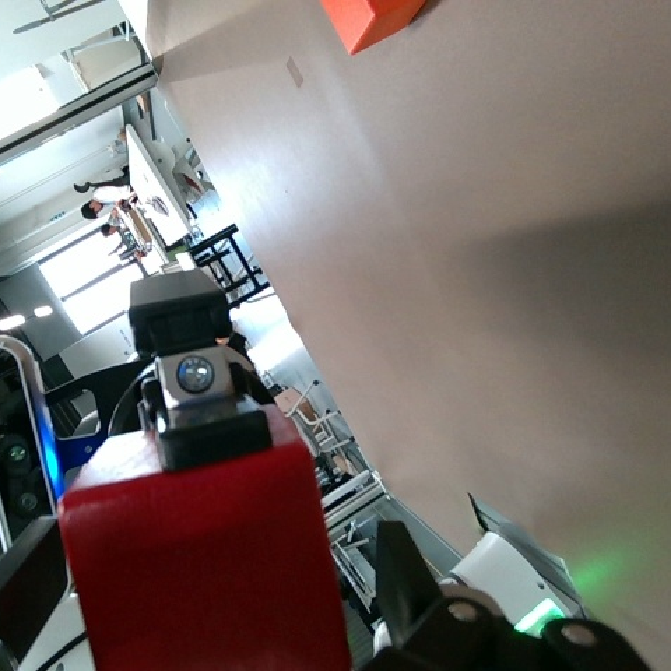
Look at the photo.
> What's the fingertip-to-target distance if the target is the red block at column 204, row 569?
0.8 inches away.
